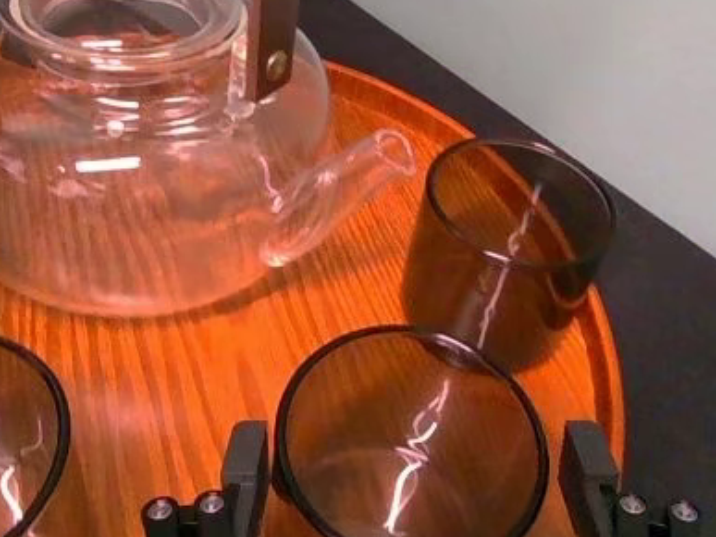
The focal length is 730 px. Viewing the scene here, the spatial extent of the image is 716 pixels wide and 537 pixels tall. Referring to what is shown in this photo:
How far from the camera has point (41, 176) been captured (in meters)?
0.224

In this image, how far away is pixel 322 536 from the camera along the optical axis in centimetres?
16.5

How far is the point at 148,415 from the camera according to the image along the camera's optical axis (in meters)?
0.240

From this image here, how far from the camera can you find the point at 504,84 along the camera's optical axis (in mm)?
405

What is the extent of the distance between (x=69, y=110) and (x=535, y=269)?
0.151 m

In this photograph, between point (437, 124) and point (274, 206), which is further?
point (437, 124)

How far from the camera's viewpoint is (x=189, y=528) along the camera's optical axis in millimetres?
154

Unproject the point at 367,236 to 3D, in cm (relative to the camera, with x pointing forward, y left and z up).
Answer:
(30.8, -0.4, 1.4)

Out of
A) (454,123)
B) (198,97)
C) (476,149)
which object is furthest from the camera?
(454,123)

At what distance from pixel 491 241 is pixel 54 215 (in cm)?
16.0

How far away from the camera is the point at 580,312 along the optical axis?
28.4 cm

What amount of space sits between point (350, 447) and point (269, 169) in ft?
0.308

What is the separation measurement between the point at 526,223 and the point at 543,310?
47 millimetres

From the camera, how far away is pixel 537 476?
176 mm

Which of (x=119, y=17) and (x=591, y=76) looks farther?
(x=591, y=76)

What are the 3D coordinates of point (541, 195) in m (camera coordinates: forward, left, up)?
(0.272, -0.069, 0.028)

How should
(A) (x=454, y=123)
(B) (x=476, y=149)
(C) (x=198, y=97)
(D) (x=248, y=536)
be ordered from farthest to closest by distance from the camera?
(A) (x=454, y=123)
(B) (x=476, y=149)
(C) (x=198, y=97)
(D) (x=248, y=536)

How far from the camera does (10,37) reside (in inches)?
8.80

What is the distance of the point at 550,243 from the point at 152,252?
0.144 metres

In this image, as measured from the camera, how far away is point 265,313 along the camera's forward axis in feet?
0.897

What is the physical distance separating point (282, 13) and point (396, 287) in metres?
0.121

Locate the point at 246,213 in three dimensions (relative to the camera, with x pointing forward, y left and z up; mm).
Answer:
(242, 36, 18)

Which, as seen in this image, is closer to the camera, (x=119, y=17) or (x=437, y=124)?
(x=119, y=17)
